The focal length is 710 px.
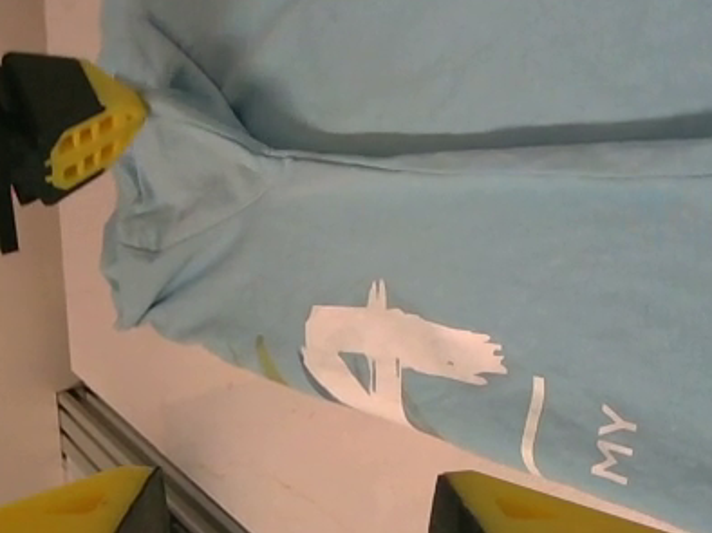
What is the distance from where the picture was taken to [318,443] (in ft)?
1.26

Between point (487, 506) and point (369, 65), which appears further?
point (369, 65)

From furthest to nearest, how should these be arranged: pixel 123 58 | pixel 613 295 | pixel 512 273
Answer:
pixel 123 58, pixel 512 273, pixel 613 295

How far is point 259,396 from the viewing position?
1.404 feet

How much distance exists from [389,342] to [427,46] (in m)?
0.13

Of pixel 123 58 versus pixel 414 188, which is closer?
pixel 414 188

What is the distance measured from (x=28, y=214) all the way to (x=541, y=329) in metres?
0.60

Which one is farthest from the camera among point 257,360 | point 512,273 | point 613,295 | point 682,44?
point 257,360

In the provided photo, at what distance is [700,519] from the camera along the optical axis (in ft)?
0.76

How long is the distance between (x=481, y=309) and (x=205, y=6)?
25.5 centimetres

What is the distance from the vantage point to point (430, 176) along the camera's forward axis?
11.60 inches

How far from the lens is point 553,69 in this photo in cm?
24.5

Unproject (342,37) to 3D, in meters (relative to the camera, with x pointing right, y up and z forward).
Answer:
(-0.006, 0.105, 0.323)

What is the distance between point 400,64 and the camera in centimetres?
29.9

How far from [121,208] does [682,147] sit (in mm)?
432

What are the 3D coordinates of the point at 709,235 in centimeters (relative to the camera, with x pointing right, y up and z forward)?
(10.2, 0.9, 21.5)

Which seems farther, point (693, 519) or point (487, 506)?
point (693, 519)

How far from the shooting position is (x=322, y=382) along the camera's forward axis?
1.227ft

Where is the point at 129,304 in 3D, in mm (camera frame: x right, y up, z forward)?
(-181, -30, 555)

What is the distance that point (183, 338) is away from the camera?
0.49 m

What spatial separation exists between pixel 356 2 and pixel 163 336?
30.1cm

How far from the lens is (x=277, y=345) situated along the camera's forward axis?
402 mm

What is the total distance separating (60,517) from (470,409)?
239 mm
